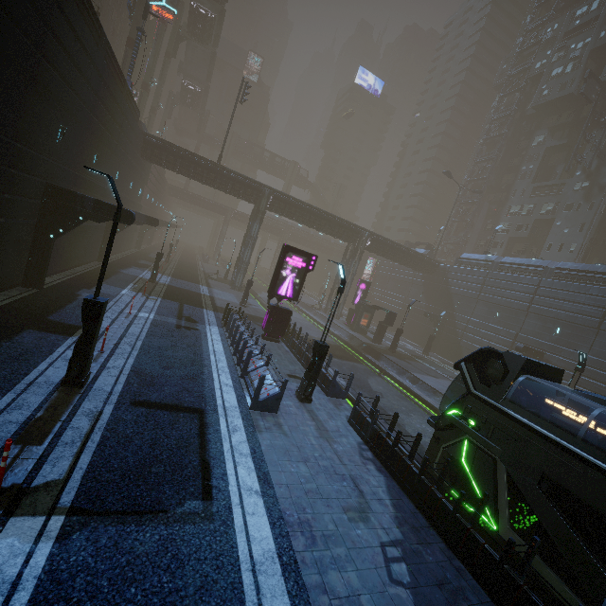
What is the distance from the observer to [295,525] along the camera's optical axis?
625cm

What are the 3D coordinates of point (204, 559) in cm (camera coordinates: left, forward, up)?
(162, 502, -424)

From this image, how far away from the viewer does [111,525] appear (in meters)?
5.04

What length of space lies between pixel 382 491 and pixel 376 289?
162ft

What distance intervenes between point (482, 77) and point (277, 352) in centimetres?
9112

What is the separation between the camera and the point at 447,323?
131 feet

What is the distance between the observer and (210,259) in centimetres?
6756

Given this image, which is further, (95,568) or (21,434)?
(21,434)

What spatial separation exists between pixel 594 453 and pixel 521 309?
3070 cm

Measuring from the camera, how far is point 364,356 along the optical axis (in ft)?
88.5

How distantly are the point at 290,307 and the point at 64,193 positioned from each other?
108 ft

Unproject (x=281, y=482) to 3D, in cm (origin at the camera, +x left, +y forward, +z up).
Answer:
(52, 734, -435)

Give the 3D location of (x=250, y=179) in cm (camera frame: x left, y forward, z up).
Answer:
(563, 3247, 1324)

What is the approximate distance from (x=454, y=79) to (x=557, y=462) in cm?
9386

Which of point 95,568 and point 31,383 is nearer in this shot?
point 95,568

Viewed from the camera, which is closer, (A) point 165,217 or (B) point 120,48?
(B) point 120,48

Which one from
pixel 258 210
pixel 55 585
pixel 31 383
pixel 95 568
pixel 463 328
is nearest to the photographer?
pixel 55 585

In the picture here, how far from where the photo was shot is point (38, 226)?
1369cm

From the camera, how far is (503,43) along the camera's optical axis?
72.7 metres

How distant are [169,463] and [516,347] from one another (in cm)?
3097

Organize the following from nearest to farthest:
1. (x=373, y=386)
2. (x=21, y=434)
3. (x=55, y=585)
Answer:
(x=55, y=585), (x=21, y=434), (x=373, y=386)

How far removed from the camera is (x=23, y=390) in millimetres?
7434

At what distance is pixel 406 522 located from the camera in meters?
7.46
